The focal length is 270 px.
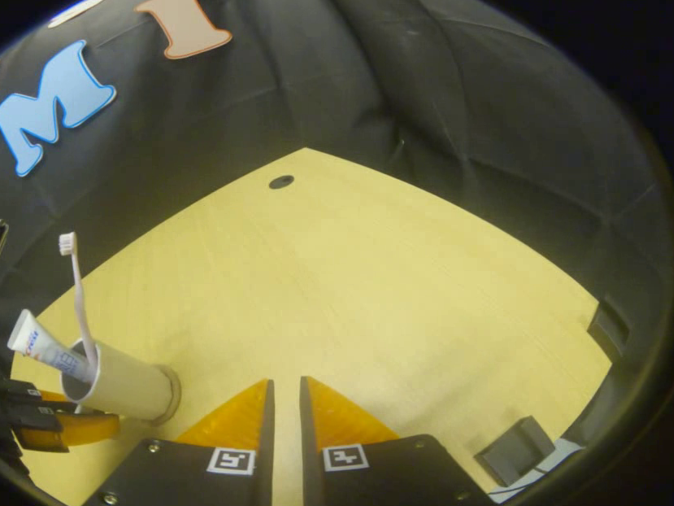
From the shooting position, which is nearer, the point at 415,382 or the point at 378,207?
the point at 415,382

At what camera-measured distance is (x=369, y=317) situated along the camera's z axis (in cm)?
25.3

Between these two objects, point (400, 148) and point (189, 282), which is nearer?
point (189, 282)

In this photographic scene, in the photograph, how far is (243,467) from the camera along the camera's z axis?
0.051m

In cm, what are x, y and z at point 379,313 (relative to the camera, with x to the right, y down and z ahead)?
(4.3, 6.5, 25.5)

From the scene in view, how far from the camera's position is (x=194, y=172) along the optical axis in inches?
20.77

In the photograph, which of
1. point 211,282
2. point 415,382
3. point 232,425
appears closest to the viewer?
point 232,425

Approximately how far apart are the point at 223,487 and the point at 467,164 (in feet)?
2.165

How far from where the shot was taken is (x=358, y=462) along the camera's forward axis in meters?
0.059

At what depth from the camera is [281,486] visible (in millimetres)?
128

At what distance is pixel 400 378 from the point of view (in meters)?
0.199

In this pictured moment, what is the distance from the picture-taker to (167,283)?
0.350 metres

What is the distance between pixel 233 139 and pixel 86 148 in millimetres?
342

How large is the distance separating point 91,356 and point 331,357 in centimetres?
20.8

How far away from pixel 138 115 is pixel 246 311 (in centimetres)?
51.3

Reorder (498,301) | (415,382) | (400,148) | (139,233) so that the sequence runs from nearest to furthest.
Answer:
(415,382) → (498,301) → (139,233) → (400,148)

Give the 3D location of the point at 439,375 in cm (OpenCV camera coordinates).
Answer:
(9.4, 11.1, 19.5)

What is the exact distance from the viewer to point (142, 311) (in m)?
0.311

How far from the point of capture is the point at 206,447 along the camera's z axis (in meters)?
0.057

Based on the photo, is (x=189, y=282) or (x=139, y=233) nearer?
(x=189, y=282)

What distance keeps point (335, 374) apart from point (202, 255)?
0.302 m

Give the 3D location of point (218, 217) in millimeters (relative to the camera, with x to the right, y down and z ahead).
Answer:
(-221, -83, 473)

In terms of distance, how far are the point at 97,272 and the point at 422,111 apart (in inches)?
34.64
